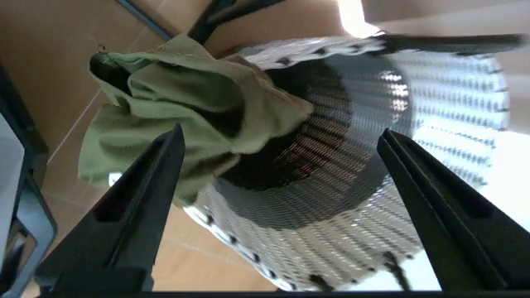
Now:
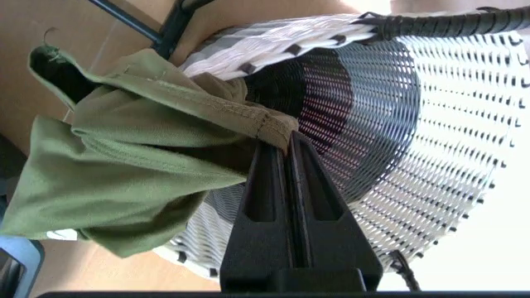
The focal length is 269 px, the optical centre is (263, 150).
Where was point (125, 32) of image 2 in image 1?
[152, 37]
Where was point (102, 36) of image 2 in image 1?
[130, 37]
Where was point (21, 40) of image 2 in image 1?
[58, 33]
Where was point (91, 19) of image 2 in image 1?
[123, 22]
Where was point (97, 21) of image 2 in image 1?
[128, 24]
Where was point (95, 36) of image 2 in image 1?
[124, 36]
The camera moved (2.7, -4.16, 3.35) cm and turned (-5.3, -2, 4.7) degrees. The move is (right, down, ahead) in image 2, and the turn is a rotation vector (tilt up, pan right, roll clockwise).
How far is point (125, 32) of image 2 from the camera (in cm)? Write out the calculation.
Match in image 1: (152, 37)
Lens distortion: small
Without the rotation = (152, 37) rotated by (5.3, 2, -4.7) degrees = (148, 18)
Disparity in x = 148 − 125 = 23 px
Pixels from centre = 148 − 263 = -115 px
Depth = (focal length × move right − pixels from centre × move ahead) / disparity = (269 × 2.7 − (-115) × 3.35) / 23 = (726.3 − (-385.25)) / 23 = 1111.55 / 23 = 48.3 cm
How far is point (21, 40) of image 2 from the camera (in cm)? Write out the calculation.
Match in image 1: (58, 33)
Lens distortion: small
Without the rotation = (58, 33) rotated by (5.3, 2, -4.7) degrees = (54, 23)
Disparity in x = 54 − 21 = 33 px
Pixels from centre = 54 − 263 = -209 px
Depth = (focal length × move right − pixels from centre × move ahead) / disparity = (269 × 2.7 − (-209) × 3.35) / 33 = (726.3 − (-700.15)) / 33 = 1426.45 / 33 = 43.2 cm
